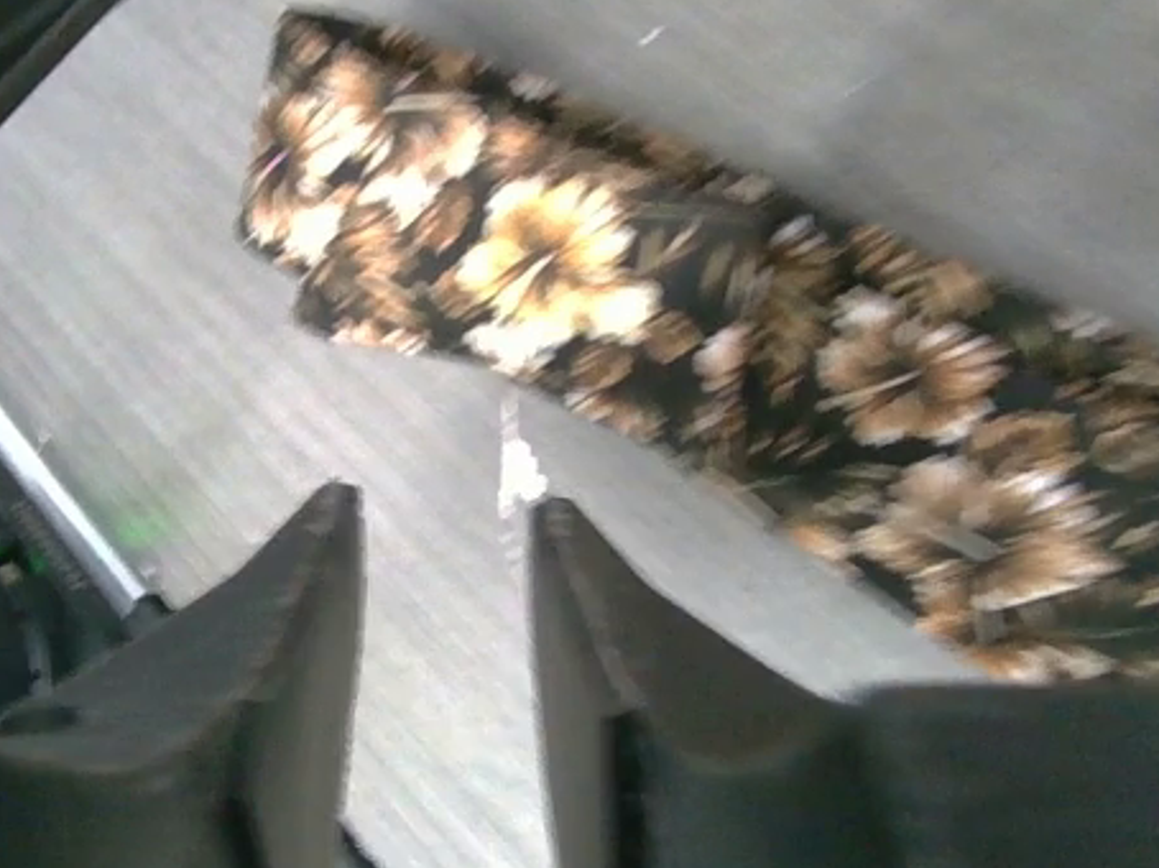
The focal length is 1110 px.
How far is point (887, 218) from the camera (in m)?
0.168
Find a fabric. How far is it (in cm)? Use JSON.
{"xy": [1111, 519], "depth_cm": 14.5}
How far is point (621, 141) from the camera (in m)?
0.185
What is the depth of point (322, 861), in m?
0.103
